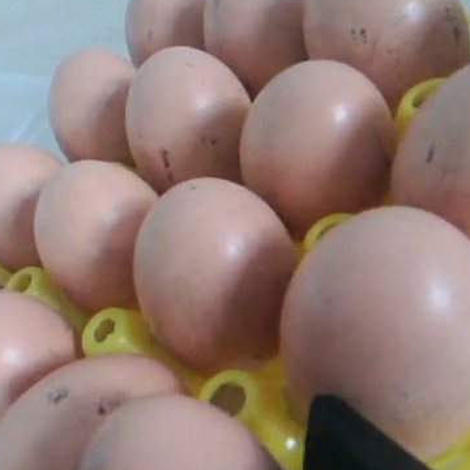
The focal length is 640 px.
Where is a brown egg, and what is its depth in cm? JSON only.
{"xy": [94, 203], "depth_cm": 17.7}
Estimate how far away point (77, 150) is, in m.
0.230
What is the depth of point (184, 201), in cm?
14.5
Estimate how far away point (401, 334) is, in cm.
10.6
